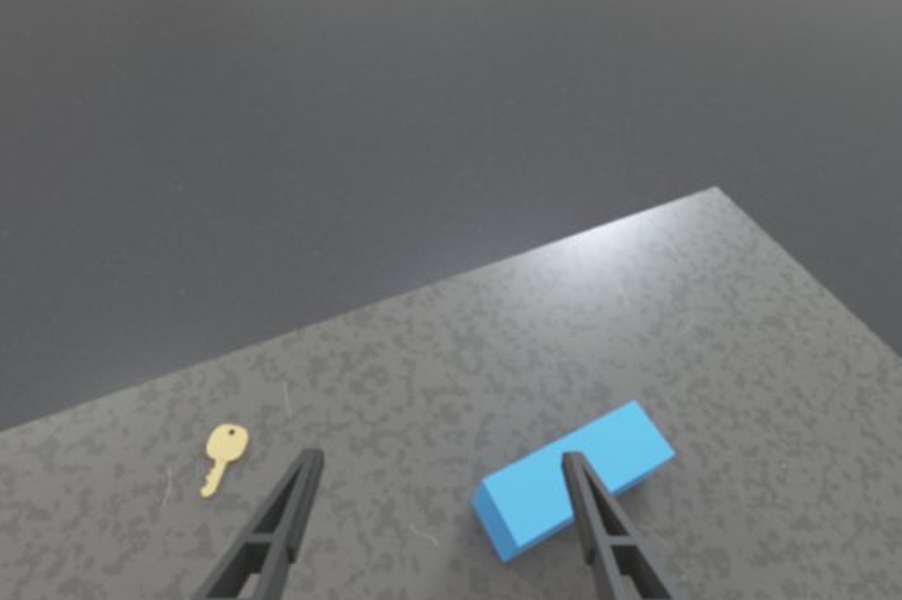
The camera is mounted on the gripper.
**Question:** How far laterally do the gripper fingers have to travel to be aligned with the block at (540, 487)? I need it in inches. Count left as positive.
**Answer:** -2.0

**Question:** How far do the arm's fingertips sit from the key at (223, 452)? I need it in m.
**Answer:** 0.226

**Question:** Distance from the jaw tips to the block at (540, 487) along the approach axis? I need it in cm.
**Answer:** 11.5

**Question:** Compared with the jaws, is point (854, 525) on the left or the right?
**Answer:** right

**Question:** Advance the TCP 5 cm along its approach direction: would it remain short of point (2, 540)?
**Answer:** Yep

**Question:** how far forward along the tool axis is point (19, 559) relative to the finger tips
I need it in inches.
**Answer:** 3.5

